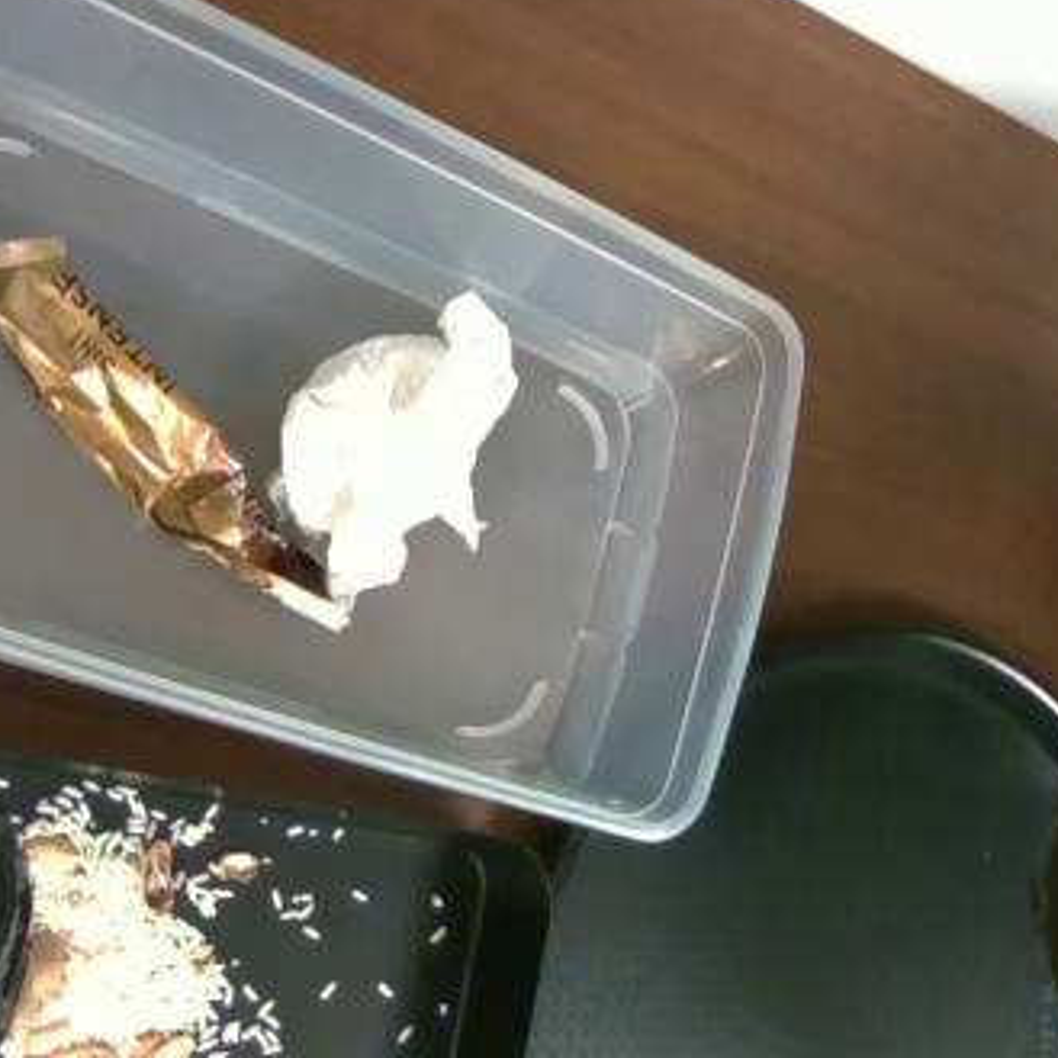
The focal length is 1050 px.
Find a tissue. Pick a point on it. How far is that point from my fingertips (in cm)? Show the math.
Where the fingertips would meet: pixel (529, 851), depth ≈ 9.5 cm
Tissue: pixel (397, 410), depth ≈ 36.1 cm
Ahead = object depth − fingertip depth = 36.1 − 9.5 = 26.6 cm
Right of the fingertips ≈ -4.8 cm
Down from the fingertips ≈ -5.8 cm
Straight-line distance = √(ahead² + right² + down²) = √(26.6² + (-4.8)² + (-5.8)²) = 27.6 cm
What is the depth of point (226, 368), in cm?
38.4
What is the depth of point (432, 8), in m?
0.452
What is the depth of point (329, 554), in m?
0.351
